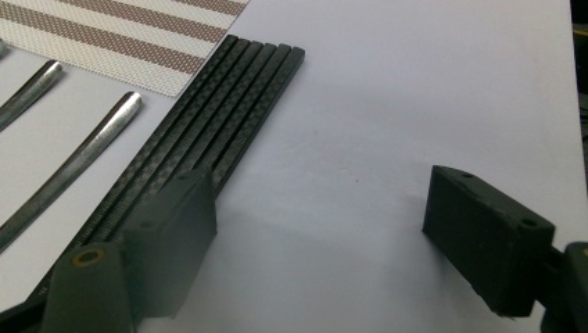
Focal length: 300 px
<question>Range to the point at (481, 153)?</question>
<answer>About 12.1 cm from the camera.</answer>
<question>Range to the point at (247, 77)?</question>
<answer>About 13.2 cm from the camera.</answer>
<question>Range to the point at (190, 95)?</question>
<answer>About 12.8 cm from the camera.</answer>
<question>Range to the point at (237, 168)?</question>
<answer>About 11.6 cm from the camera.</answer>
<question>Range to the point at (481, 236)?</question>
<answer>About 6.9 cm from the camera.</answer>
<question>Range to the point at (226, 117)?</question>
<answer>About 12.2 cm from the camera.</answer>
